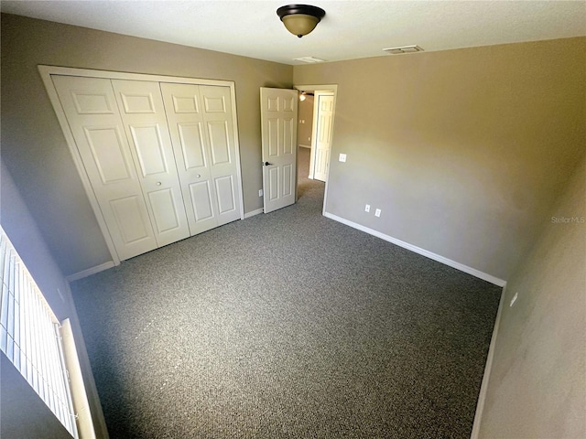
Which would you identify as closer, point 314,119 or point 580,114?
point 580,114

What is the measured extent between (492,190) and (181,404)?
3.32 meters

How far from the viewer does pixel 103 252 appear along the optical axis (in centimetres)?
270

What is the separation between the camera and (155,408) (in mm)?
1518

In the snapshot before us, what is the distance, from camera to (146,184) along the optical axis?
2811mm

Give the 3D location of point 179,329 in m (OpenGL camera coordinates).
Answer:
(-0.97, -0.95, -2.04)

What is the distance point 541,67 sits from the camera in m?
2.00

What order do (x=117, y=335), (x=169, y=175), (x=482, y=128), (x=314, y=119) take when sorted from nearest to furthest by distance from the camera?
(x=117, y=335), (x=482, y=128), (x=169, y=175), (x=314, y=119)

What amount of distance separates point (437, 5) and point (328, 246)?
8.30ft

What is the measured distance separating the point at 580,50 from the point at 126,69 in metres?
3.92

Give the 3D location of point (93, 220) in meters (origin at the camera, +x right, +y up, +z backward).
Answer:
(-2.14, -0.01, -2.54)

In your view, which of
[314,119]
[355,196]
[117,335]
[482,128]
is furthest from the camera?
[314,119]

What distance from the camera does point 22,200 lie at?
196 cm

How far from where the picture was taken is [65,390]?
113cm

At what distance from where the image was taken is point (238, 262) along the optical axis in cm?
290

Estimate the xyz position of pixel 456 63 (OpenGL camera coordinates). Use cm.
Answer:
(164, 157, -238)

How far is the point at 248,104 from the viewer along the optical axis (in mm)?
3410

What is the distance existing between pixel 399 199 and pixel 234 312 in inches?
98.1

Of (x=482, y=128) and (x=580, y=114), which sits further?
(x=482, y=128)

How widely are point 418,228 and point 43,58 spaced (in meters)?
4.14

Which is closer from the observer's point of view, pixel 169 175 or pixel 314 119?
pixel 169 175

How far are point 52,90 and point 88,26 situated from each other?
24.5 inches

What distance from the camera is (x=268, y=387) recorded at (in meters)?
1.64
